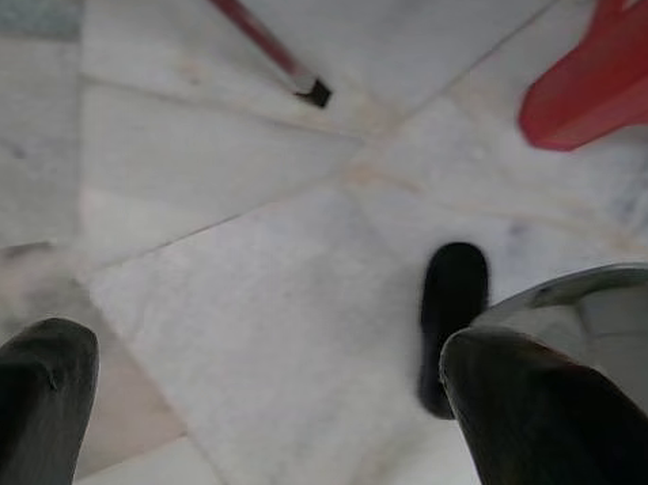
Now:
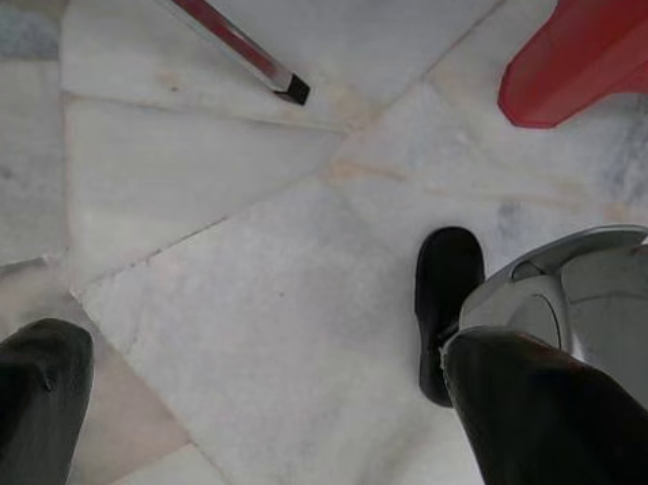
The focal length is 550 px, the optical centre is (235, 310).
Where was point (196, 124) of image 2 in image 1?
[214, 119]
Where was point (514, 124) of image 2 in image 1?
[532, 145]
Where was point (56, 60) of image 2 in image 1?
[77, 42]
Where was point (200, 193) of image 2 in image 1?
[213, 189]
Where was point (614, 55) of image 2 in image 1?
[641, 89]
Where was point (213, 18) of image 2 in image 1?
[245, 18]
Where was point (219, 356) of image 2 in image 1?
[221, 352]
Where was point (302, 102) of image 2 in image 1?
[322, 106]
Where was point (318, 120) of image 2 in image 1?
[337, 125]
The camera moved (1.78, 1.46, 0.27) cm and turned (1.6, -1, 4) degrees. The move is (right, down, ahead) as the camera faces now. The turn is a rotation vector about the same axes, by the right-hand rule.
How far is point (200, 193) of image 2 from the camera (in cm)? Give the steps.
Match in image 1: (213, 189)
Lens distortion: small
Corrected for the turn = (213, 189) rotated by (-1.6, 1, -4) degrees = (215, 207)
Shift in x = 215 - 200 = 15 px
Pixels from centre = 215 - 235 = -20 px
Depth = (focal length * move right - pixels from centre * move ahead) / shift = (550 * 1.78 - (-20) * 0.27) / 15 = (979 - (-5.4)) / 15 = 984.4 / 15 = 65.6 cm
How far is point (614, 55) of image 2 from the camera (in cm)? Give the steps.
Match in image 1: (641, 89)
Lens distortion: small
Corrected for the turn = (641, 89) rotated by (-1.6, 1, -4) degrees = (635, 76)
Shift in x = 635 - 614 = 21 px
Pixels from centre = 635 - 235 = 400 px
Depth = (focal length * move right - pixels from centre * move ahead) / shift = (550 * 1.78 - 400 * 0.27) / 21 = (979 - 108) / 21 = 871 / 21 = 41.5 cm
